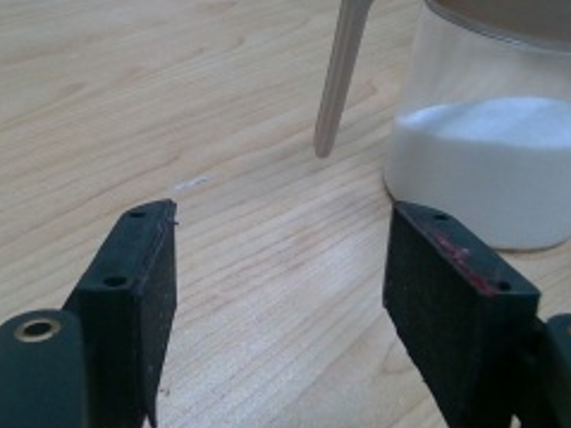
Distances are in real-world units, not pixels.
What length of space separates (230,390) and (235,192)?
91mm

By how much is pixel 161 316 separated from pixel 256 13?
34.6 cm

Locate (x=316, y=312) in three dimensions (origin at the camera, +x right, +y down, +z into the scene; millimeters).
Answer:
(9, 31, 166)

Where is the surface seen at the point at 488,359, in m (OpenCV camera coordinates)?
(0.028, 0.020, 0.075)

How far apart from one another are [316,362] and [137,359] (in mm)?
88

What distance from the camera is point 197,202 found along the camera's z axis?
8.07 inches

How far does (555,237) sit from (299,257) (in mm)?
93

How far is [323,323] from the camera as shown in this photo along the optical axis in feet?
0.535

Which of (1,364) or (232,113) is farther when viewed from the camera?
(232,113)

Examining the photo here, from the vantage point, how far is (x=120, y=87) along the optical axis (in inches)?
10.93

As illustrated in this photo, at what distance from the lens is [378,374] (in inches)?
5.93

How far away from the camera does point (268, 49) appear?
13.16 inches

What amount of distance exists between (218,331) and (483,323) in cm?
9.8

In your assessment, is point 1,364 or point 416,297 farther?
point 416,297

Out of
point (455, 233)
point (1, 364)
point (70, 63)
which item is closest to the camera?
point (1, 364)

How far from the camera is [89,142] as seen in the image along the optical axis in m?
0.232

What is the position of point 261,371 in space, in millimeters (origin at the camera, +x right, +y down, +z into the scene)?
(-7, 45, 147)

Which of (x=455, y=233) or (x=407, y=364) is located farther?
(x=407, y=364)

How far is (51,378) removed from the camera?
0.057 m

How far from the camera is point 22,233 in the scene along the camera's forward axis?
0.182m

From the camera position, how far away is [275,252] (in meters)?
0.186

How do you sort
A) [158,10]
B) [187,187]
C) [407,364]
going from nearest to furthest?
[407,364]
[187,187]
[158,10]

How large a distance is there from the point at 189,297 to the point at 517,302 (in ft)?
0.369
